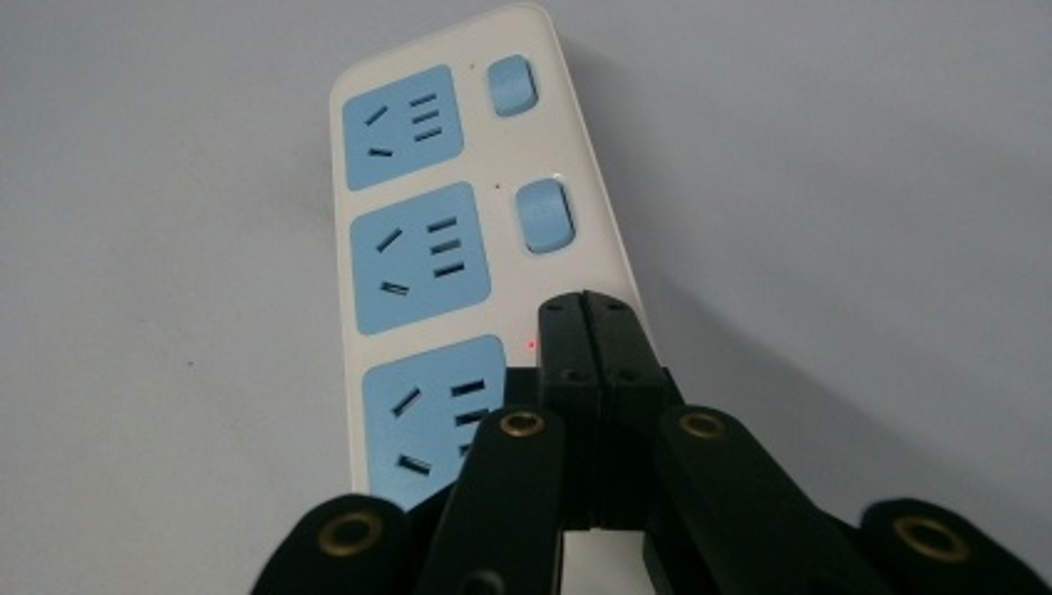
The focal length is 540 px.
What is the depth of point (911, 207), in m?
0.13
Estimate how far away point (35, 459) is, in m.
0.18
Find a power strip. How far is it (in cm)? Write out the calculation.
Location: (477, 229)
Opposite edges: (342, 294), (609, 209)
Size in the image = sqrt((609 - 342)^2 + (294 - 209)^2) = 280 px
Physical size ≈ 6.8 cm
Distance = focal length * physical size / size in the image = 540 * 6.8 / 280 = 13.1 cm
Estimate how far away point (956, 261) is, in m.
0.13
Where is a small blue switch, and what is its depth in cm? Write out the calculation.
Location: (547, 219)
Opposite edges: (523, 221), (566, 210)
Size in the image = sqrt((566 - 523)^2 + (221 - 210)^2) = 44 px
Physical size ≈ 1.0 cm
Distance = focal length * physical size / size in the image = 540 * 1.0 / 44 = 12.3 cm
